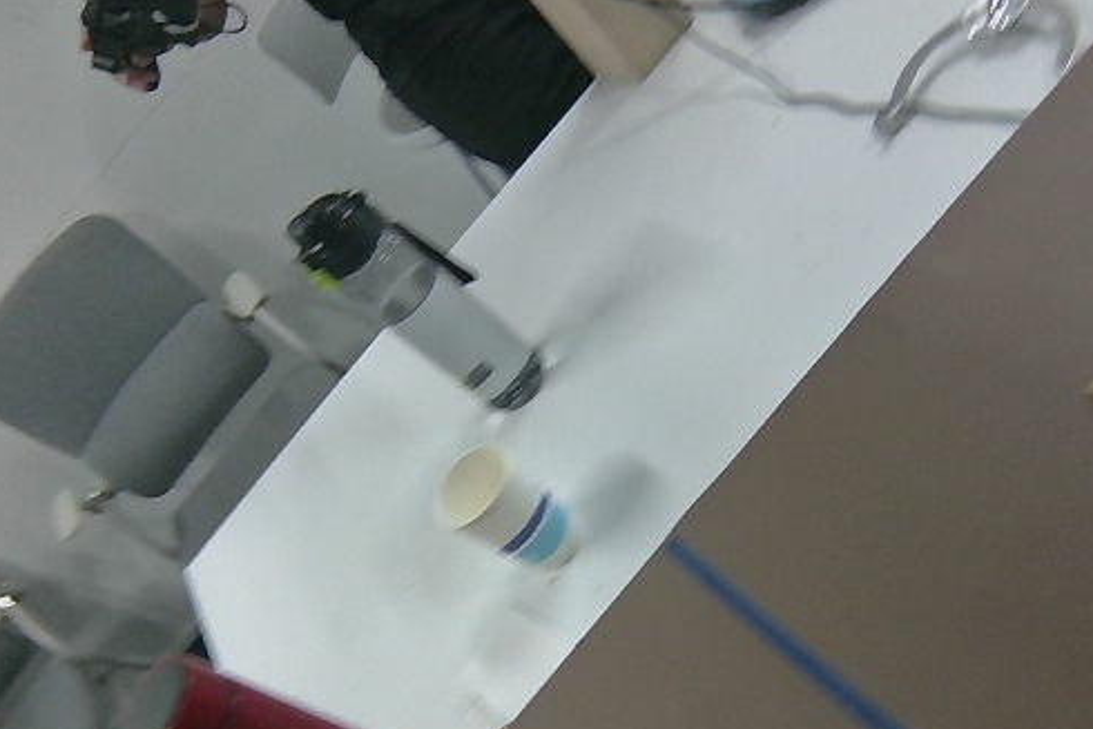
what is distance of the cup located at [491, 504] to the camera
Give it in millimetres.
741
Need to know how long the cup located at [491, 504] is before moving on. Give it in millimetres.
117
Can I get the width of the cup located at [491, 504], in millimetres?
58
